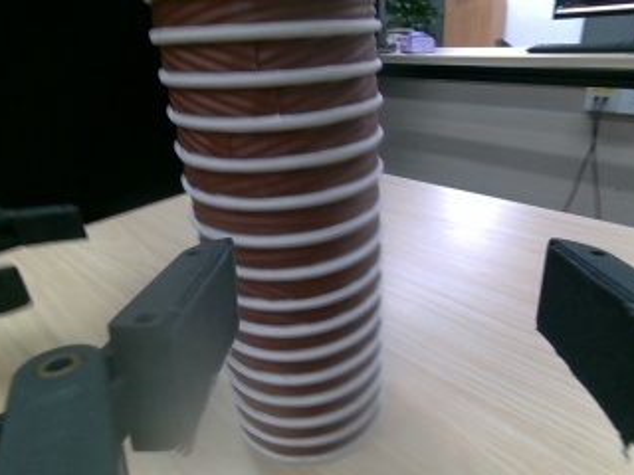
The actual distance between pixel column 502, row 163 and pixel column 98, row 189 is close to 127.4 centimetres.
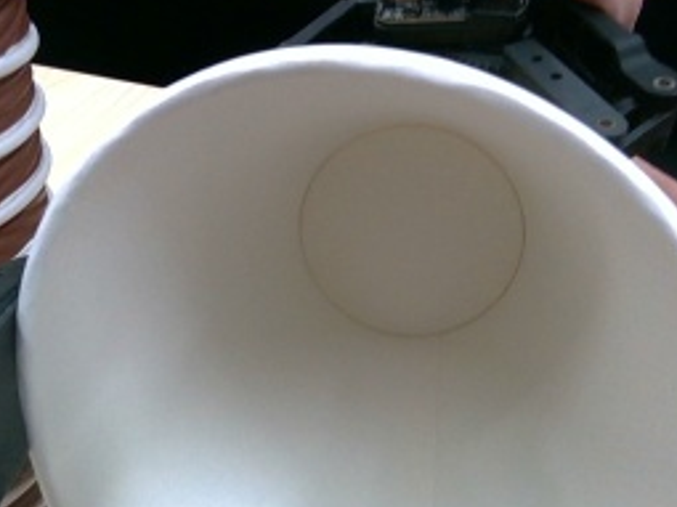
The actual distance between pixel column 574, row 112 and pixel column 96, row 386 is close to 13.7 centimetres.
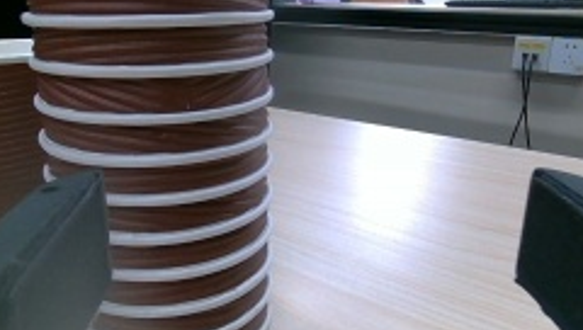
The actual distance between pixel column 166, row 280 and pixel column 545, row 326 is close to 16.4 centimetres.
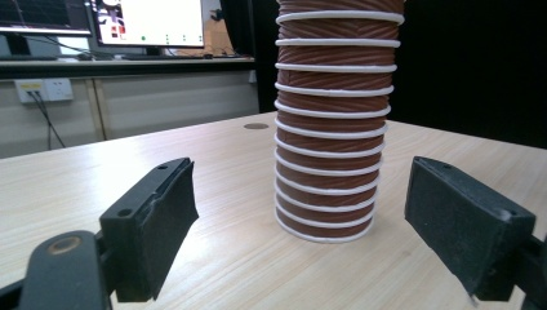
The actual distance between pixel column 297, row 75 and pixel column 170, row 111 is close to 143.6 centimetres.
